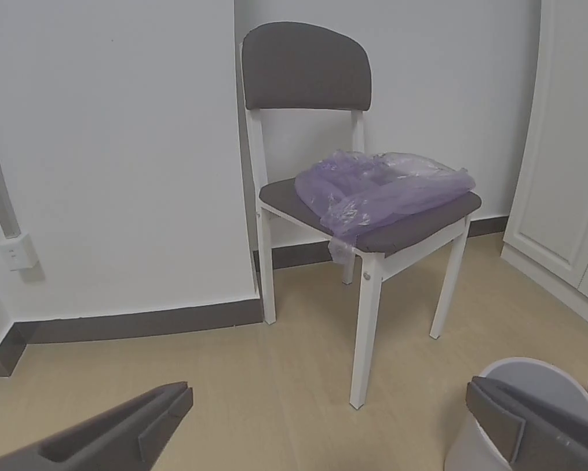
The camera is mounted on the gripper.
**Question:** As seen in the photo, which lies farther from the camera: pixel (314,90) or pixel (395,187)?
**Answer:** Pixel (314,90).

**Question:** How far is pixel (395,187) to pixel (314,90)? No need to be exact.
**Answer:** 14 inches.

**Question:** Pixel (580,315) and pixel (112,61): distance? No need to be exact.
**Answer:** 62 inches.

